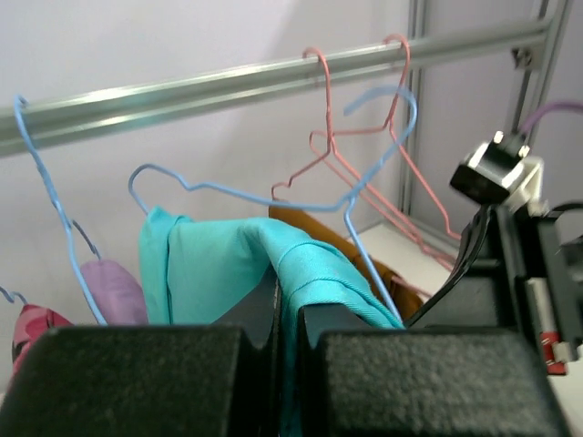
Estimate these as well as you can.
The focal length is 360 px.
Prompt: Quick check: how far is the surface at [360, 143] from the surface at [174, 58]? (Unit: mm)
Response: 477 mm

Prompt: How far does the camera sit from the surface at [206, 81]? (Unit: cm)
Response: 32.1 cm

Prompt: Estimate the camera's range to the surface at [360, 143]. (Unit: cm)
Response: 88.4 cm

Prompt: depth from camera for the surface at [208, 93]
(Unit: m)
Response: 0.326 m

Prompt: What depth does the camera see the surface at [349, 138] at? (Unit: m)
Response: 0.861 m

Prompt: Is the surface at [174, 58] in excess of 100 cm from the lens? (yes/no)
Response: No

